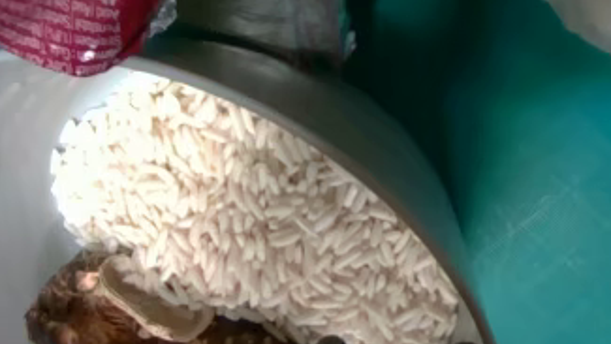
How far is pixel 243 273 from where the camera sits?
0.14 m

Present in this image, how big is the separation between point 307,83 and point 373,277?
51mm

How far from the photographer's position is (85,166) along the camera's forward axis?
148 mm

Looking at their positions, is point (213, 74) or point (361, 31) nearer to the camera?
point (213, 74)

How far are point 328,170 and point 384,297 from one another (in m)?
0.03

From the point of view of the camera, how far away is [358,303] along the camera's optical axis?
0.13 metres

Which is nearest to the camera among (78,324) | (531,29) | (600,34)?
(600,34)

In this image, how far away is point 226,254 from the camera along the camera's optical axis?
0.14 m

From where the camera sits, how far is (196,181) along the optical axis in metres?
0.14

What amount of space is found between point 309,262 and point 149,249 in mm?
36

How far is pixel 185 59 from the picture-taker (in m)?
0.09

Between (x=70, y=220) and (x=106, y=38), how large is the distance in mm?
93

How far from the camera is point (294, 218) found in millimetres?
131

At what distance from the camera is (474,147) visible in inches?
4.91

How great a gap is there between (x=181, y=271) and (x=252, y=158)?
0.03m

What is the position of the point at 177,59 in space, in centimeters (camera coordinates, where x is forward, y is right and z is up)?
(8.7, -1.7, 1.6)

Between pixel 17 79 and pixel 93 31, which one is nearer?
pixel 93 31

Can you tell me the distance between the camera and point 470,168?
0.13 metres

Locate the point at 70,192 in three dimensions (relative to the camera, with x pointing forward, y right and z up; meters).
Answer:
(0.154, -0.054, -0.005)

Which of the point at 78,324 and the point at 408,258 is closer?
the point at 408,258

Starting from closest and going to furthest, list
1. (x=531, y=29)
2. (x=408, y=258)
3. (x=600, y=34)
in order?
1. (x=600, y=34)
2. (x=531, y=29)
3. (x=408, y=258)

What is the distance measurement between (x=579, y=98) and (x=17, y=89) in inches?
4.33

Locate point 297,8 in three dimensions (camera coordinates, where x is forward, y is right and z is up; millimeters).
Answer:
(96, -1, 26)
